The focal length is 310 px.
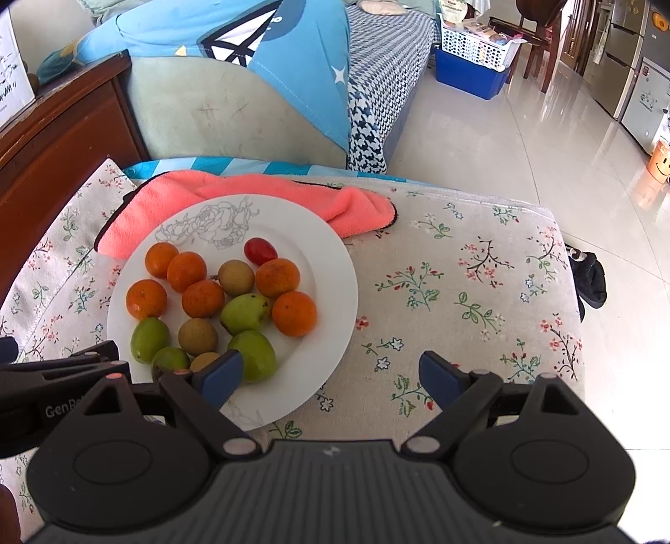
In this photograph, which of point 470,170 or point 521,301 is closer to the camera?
point 521,301

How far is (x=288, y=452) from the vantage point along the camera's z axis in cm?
5.4

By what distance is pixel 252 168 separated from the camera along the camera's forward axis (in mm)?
360

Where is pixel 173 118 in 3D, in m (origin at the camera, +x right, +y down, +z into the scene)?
(-0.218, -0.226, 0.350)

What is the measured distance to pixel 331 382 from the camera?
7.95 inches

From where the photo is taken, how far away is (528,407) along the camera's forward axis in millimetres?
64

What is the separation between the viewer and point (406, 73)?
2.356 feet

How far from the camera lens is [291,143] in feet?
1.132

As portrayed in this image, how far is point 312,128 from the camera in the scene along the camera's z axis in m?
0.320

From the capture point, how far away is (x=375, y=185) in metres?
0.321

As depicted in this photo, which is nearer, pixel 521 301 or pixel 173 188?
pixel 521 301

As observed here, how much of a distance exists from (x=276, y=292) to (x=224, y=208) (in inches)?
4.42

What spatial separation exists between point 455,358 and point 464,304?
0.049m

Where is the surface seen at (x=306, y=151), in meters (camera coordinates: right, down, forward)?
(-0.029, -0.156, 0.350)

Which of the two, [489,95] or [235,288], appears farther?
[489,95]

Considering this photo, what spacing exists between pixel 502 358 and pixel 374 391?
0.340 feet

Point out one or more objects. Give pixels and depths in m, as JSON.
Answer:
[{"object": "table", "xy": [460, 268], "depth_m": 0.257}, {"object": "white plate", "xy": [330, 268], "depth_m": 0.236}]

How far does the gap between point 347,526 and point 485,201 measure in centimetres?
34.5
